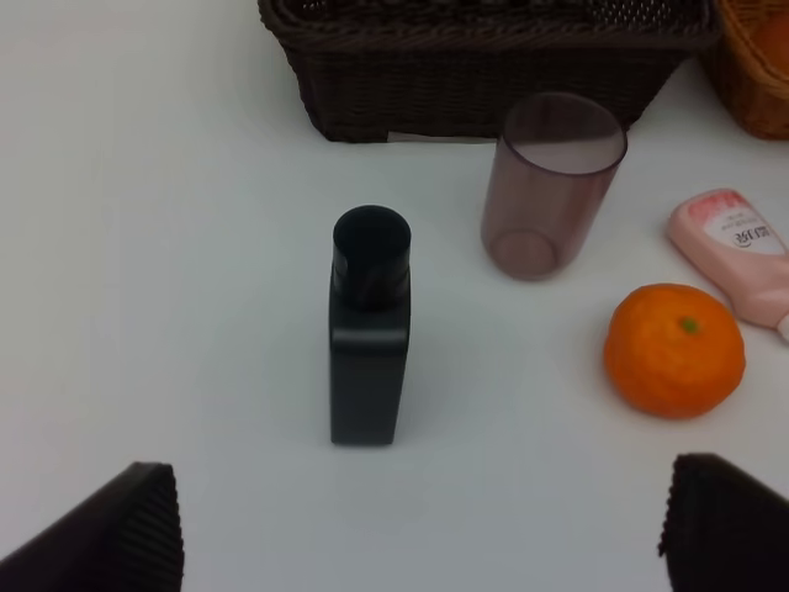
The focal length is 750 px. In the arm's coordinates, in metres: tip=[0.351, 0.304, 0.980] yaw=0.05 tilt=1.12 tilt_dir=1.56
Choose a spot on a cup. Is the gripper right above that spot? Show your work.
Cup: pixel (554, 185)
Spot straight below the gripper: below the picture
Gap right in the picture ≈ 0.093 m
Gap up in the picture ≈ 0.239 m
Picture right, in the arm's axes = (cos(yaw), sin(yaw)) = (cos(0.05), sin(0.05)) = (0.999, 0.050)
Picture up, in the arm's axes = (-sin(yaw), cos(yaw)) = (-0.050, 0.999)
Move = gap right × picture right + gap up × picture up = 0.093 × (0.999, 0.050) + 0.239 × (-0.050, 0.999) = (0.081, 0.243) m
Target = tip + move = (0.351, 0.304) + (0.081, 0.243) = (0.432, 0.547) m
Length of the move = √(0.081² + 0.243²) = 0.256 m
Lined up (within 0.02 m)? 0.256 ≥ 0.02, so no
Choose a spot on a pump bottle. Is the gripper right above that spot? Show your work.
Pump bottle: pixel (369, 324)
Spot straight below the gripper: below the picture
Gap right in the picture ≈ -0.002 m
Gap up in the picture ≈ 0.128 m
Picture right, in the arm's axes = (cos(yaw), sin(yaw)) = (cos(0.05), sin(0.05)) = (0.999, 0.050)
Picture up, in the arm's axes = (-sin(yaw), cos(yaw)) = (-0.050, 0.999)
Move = gap right × picture right + gap up × picture up = -0.002 × (0.999, 0.050) + 0.128 × (-0.050, 0.999) = (-0.008, 0.128) m
Target = tip + move = (0.351, 0.304) + (-0.008, 0.128) = (0.343, 0.432) m
Length of the move = √((-0.008)² + 0.128²) = 0.128 m
Lined up (within 0.02 m)? 0.128 ≥ 0.02, so no
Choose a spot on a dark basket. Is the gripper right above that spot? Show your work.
Dark basket: pixel (481, 73)
Spot straight below the gripper: below the picture
Gap right in the picture ≈ 0.067 m
Gap up in the picture ≈ 0.361 m
Picture right, in the arm's axes = (cos(yaw), sin(yaw)) = (cos(0.05), sin(0.05)) = (0.999, 0.050)
Picture up, in the arm's axes = (-sin(yaw), cos(yaw)) = (-0.050, 0.999)
Move = gap right × picture right + gap up × picture up = 0.067 × (0.999, 0.050) + 0.361 × (-0.050, 0.999) = (0.049, 0.364) m
Target = tip + move = (0.351, 0.304) + (0.049, 0.364) = (0.400, 0.668) m
Length of the move = √(0.049² + 0.364²) = 0.367 m
Lined up (within 0.02 m)? 0.367 ≥ 0.02, so no
